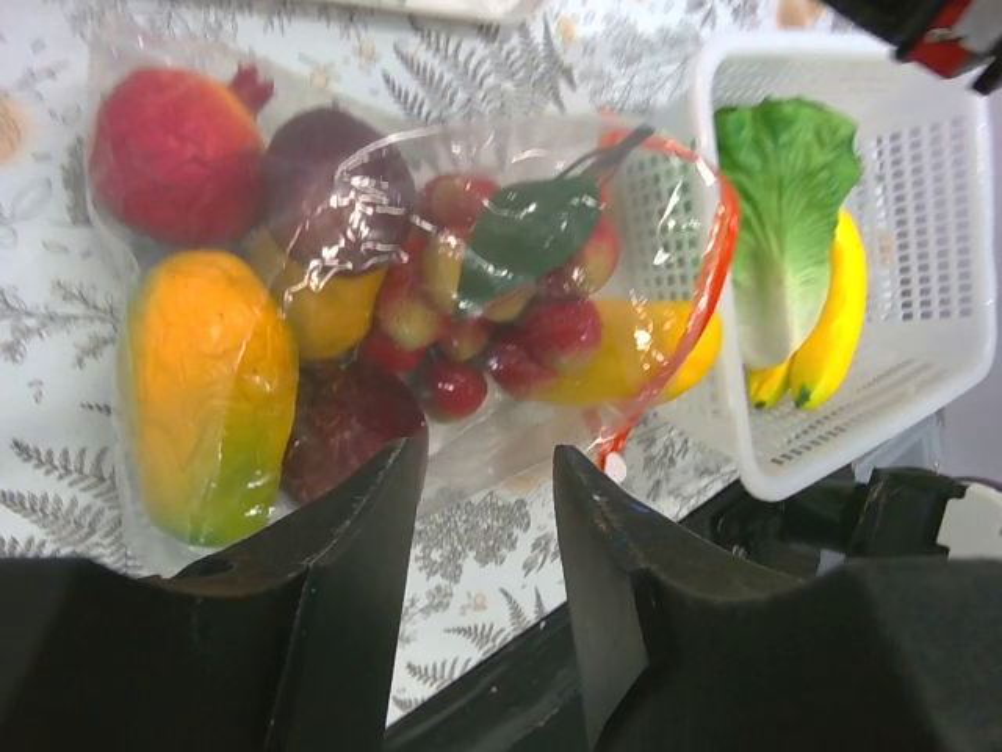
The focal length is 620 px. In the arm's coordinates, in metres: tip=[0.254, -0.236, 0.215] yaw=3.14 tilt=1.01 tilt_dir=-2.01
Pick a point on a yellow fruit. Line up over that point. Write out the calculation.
Yellow fruit: at (822, 361)
Spot straight below the gripper: (320, 424)
Offset right in the picture ≈ 0.355 m
Offset up in the picture ≈ 0.033 m
Picture right, in the arm's axes = (cos(yaw), sin(yaw)) = (cos(3.14), sin(3.14)) = (-1.000, 0.002)
Picture up, in the arm's axes = (-sin(yaw), cos(yaw)) = (-0.002, -1.000)
Move = offset right × picture right + offset up × picture up = 0.355 × (-1.000, 0.002) + 0.033 × (-0.002, -1.000) = (-0.355, -0.032) m
Goal = tip + move = (0.254, -0.236) + (-0.355, -0.032) = (-0.101, -0.268) m
Length of the move = √((-0.355)² + (-0.032)²) = 0.356 m
Lined up before the move (within 0.02 m)? 0.356 ≥ 0.02, so no
